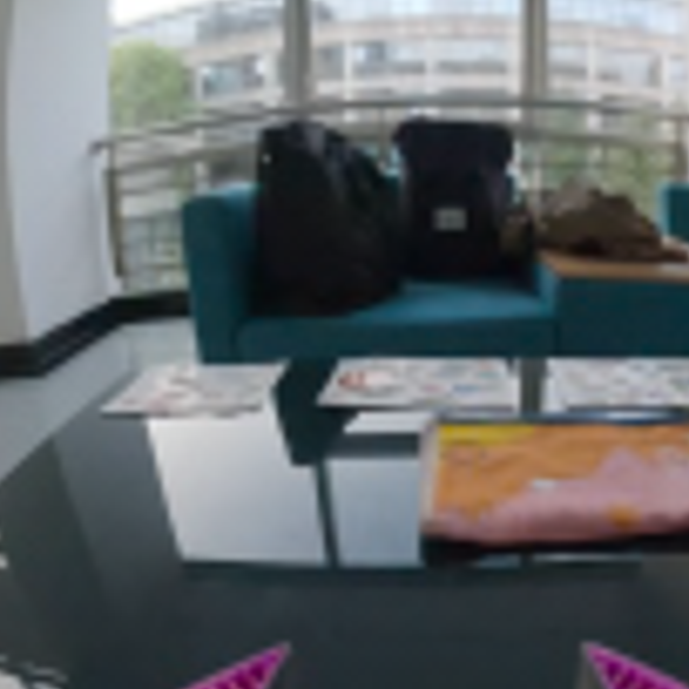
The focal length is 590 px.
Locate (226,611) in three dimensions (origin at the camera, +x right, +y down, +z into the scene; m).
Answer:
(-0.078, 0.162, 0.338)

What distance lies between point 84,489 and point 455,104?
2.95 metres

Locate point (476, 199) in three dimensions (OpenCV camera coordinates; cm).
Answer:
(31.8, -37.0, 142.5)

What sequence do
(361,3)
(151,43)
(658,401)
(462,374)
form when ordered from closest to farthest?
(658,401) < (462,374) < (361,3) < (151,43)

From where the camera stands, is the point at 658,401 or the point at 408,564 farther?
the point at 658,401

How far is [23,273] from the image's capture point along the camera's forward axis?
101.37 inches

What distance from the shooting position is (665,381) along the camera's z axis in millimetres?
630

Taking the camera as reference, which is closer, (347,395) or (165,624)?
(165,624)

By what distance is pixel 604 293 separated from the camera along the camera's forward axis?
1.00 metres

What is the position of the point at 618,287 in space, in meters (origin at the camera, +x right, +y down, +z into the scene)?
(0.492, -0.117, 0.996)

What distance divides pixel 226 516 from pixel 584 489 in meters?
0.28

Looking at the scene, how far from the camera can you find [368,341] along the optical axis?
1.10 m

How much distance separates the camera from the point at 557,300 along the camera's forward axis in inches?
40.47

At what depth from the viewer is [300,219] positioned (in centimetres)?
110.3

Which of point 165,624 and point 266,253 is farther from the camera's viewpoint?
point 266,253

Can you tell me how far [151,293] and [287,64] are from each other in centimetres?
150.4

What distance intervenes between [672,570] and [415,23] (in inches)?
126.17

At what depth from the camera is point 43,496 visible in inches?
19.38

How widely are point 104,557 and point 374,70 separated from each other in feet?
10.20

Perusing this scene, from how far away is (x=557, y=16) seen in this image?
2.66m

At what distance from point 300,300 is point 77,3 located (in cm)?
283.3

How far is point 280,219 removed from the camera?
1103 millimetres

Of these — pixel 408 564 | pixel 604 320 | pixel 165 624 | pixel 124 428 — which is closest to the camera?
pixel 165 624
